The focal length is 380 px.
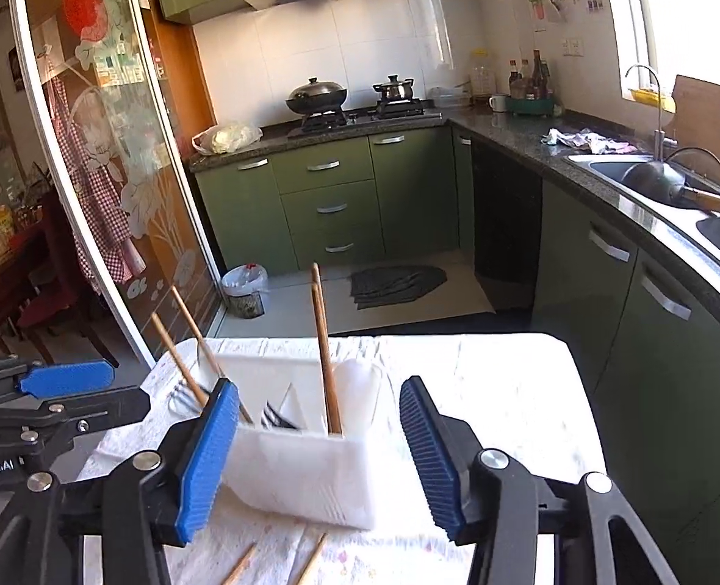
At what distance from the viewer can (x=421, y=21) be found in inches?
69.06

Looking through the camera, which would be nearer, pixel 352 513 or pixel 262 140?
pixel 352 513

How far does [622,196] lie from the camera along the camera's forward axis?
595mm

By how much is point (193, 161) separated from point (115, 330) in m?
1.130

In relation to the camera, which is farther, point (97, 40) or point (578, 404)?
point (97, 40)

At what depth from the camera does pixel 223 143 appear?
5.390 ft

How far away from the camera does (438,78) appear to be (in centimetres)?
194.5

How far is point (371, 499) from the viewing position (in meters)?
0.237

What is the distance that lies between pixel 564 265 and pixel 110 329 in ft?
7.614

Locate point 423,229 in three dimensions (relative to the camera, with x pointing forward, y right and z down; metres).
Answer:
(1.889, 0.325, -0.322)

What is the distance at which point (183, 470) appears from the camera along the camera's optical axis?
72 mm

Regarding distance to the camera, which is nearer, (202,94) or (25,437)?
(25,437)

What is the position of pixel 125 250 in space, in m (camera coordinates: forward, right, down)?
(1.128, -0.814, -0.152)

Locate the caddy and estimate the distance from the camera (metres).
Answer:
(312, 474), 0.224 metres

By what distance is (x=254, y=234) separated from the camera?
6.117 ft

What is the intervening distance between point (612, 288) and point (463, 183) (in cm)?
112.9

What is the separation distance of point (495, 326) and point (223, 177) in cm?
141.9

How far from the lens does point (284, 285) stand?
6.672ft
